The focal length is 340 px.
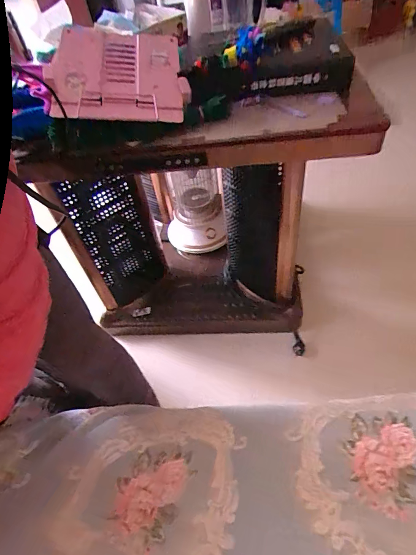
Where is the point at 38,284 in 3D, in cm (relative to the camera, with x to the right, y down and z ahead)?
(-17.6, 0.7, 36.0)

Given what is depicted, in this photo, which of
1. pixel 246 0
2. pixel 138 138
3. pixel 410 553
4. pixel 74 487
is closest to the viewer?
pixel 410 553

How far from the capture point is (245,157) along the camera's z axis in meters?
0.58

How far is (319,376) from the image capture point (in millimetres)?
1008

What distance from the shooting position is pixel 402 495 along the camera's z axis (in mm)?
458

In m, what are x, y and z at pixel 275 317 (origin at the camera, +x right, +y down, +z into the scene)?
(0.217, 0.130, 1.111)

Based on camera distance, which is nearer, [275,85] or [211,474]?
[211,474]

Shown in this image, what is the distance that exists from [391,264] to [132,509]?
1.37 m

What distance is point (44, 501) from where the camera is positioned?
49.8 cm

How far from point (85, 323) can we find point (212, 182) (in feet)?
2.38

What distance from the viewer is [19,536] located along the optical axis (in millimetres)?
460

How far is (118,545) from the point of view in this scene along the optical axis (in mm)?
445

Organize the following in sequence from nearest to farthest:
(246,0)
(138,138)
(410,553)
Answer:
(410,553) → (138,138) → (246,0)

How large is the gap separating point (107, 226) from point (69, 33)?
48.0cm

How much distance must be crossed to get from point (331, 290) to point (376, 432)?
1103 millimetres

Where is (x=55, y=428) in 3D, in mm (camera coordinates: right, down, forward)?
(-266, 264, 601)

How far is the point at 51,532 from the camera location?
18.24 inches

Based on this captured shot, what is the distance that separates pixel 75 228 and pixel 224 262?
522 mm

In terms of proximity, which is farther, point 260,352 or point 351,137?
point 260,352

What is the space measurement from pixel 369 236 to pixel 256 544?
4.155 ft

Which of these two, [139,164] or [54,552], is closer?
[54,552]

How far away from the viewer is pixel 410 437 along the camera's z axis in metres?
0.50

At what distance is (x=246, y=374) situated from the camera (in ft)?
3.48
